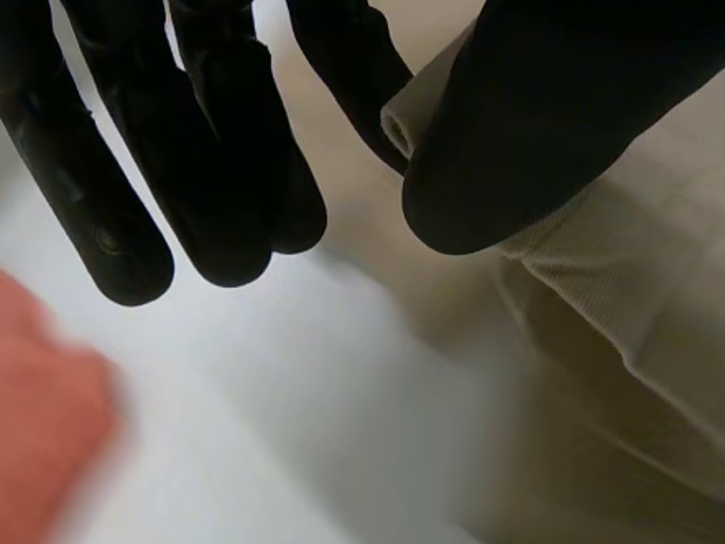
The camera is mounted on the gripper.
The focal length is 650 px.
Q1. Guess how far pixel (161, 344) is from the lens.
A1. Approx. 32.8 cm.

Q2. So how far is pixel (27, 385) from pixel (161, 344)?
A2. Approx. 8.1 cm.

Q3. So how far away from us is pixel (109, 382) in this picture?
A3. Approx. 31.7 cm.

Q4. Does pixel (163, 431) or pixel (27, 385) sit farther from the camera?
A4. Pixel (27, 385).

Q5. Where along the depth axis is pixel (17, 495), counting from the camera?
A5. Approx. 27.5 cm.

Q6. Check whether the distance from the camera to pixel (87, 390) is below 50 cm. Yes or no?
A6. Yes.

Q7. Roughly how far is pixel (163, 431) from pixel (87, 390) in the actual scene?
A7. Approx. 4.9 cm.

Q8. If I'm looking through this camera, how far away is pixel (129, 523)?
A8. Approx. 26.5 cm.

